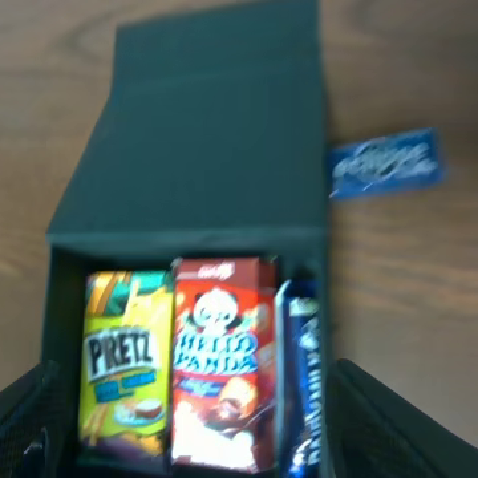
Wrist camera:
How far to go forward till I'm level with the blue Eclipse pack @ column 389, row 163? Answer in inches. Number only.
9
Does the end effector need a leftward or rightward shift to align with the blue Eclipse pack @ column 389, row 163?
right
